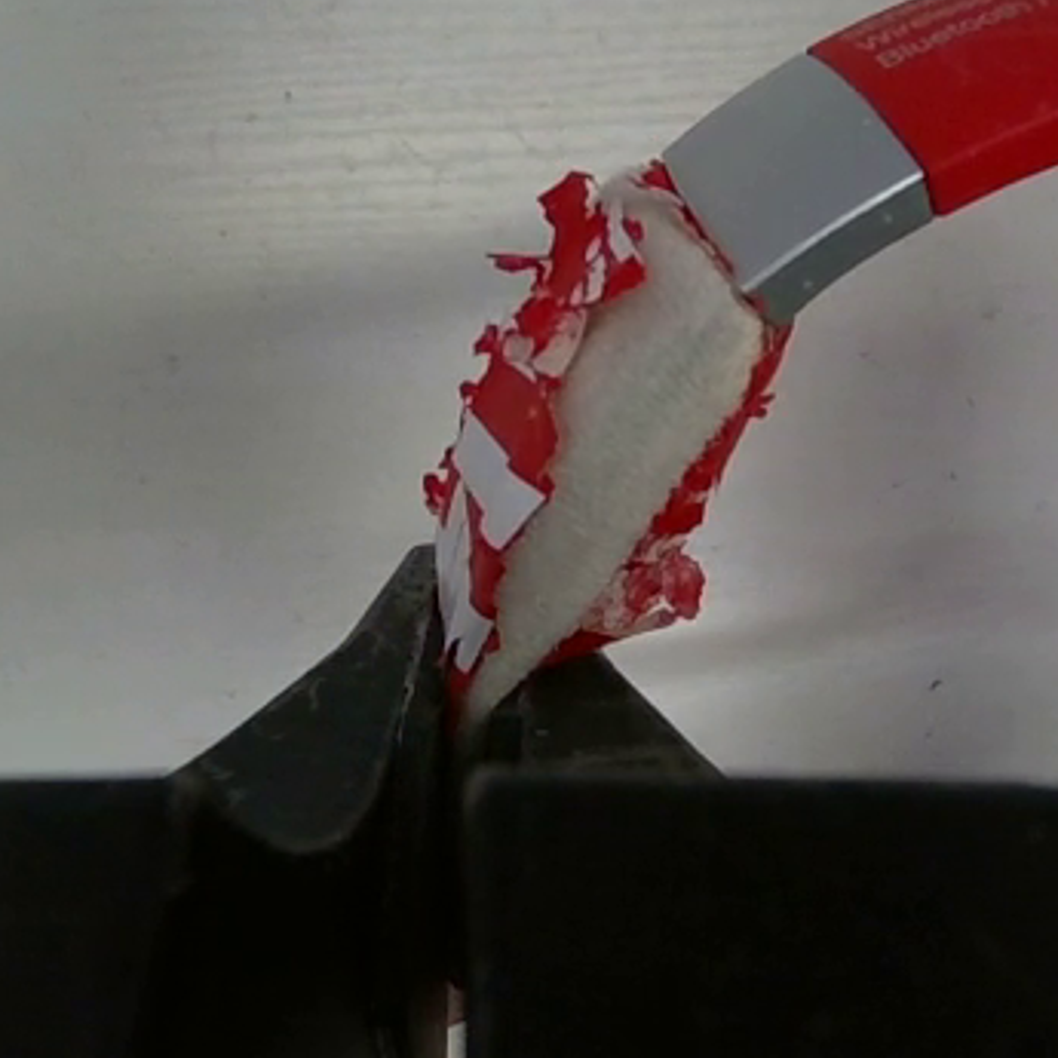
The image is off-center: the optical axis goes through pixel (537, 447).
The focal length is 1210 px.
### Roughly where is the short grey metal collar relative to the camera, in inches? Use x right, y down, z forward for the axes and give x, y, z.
(0.7, -0.8, 3.3)

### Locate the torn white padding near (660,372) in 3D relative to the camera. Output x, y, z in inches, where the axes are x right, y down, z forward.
(0.3, -0.2, 3.4)

